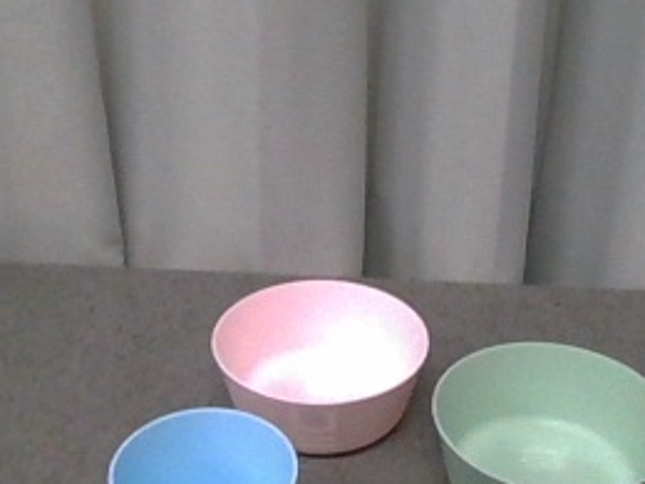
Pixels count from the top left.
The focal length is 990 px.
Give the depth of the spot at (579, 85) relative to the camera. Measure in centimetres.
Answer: 66.4 cm
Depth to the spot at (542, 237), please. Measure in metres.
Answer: 0.716 m
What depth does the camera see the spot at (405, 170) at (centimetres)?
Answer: 68.6 cm
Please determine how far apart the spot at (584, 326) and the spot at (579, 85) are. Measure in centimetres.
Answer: 16.0 cm
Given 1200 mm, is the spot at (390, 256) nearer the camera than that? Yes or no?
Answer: yes
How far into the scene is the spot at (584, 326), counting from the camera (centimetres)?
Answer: 65.0 cm
